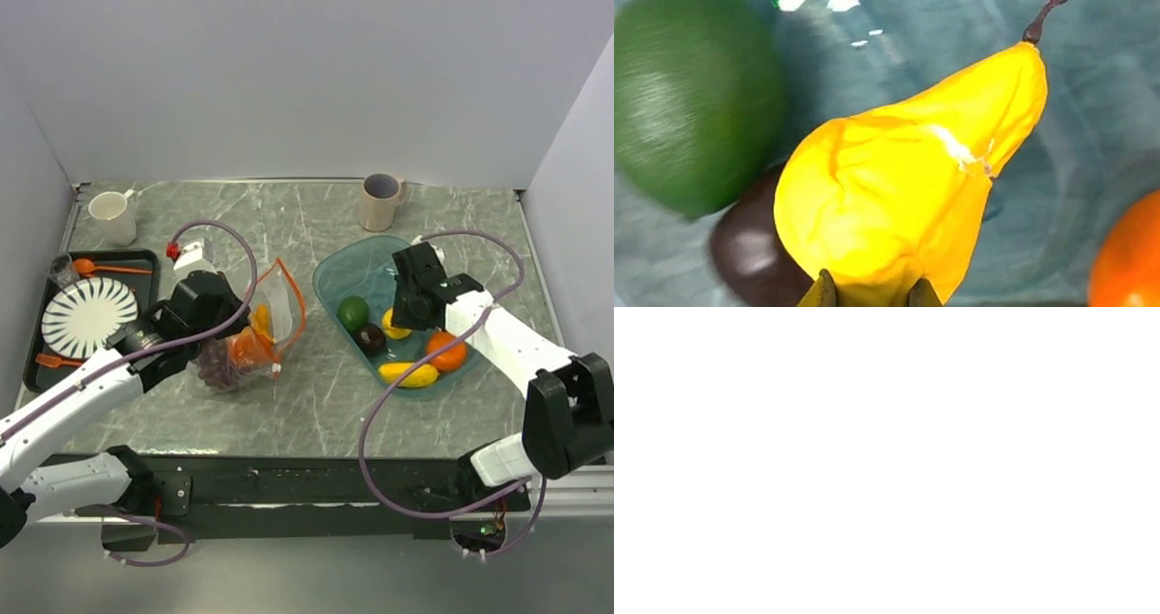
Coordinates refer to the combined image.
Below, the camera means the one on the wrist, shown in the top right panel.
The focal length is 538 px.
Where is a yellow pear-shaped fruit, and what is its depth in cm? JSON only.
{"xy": [904, 191], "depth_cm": 13.1}
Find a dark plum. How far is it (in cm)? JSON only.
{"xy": [753, 257], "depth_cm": 19.3}
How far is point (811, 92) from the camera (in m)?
0.23
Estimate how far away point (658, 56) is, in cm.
17.4
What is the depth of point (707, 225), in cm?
25.7
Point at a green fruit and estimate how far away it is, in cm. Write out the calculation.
Pixel: (689, 109)
Edge pixels: (617, 165), (762, 21)
Span in the image = √((762 - 617)² + (165 - 21)²) = 204 px
Physical span ≈ 7.2 cm
Distance = focal length · physical span / span in the image = 538 · 7.2 / 204 = 19.0 cm
